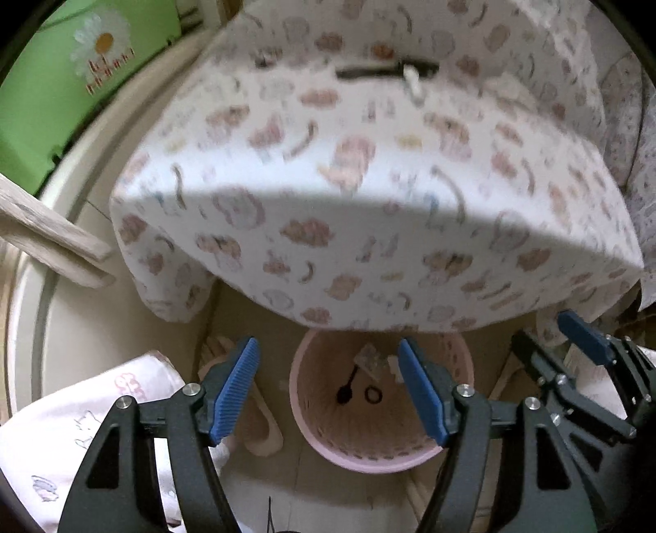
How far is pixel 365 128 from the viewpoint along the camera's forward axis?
0.15 m

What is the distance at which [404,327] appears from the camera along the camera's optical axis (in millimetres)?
269

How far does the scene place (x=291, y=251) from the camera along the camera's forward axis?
174mm

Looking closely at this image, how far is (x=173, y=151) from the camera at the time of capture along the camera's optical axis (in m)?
0.15

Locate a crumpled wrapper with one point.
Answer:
(371, 359)

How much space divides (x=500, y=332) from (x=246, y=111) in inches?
25.48

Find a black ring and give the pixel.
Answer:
(373, 396)

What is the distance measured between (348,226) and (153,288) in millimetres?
231

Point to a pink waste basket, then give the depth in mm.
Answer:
[381, 463], 252 mm

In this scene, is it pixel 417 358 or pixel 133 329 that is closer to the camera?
pixel 417 358

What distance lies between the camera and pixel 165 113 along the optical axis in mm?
170

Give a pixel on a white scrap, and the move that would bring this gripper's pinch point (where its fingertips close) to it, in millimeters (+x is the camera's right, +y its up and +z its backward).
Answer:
[414, 82], offset (77, 202, -33)

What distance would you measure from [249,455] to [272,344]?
0.865ft

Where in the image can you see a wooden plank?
(53, 234)

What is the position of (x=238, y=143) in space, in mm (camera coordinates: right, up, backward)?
(-58, 86, -143)

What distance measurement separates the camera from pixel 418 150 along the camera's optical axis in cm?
13.9

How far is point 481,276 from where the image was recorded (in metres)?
0.17

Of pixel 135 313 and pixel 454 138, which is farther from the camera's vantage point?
pixel 135 313

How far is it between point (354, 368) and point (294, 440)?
20.1 centimetres

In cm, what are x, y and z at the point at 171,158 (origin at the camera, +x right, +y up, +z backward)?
(-11.2, 8.3, -14.3)

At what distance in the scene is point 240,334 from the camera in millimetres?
512

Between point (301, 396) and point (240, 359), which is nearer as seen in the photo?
point (240, 359)
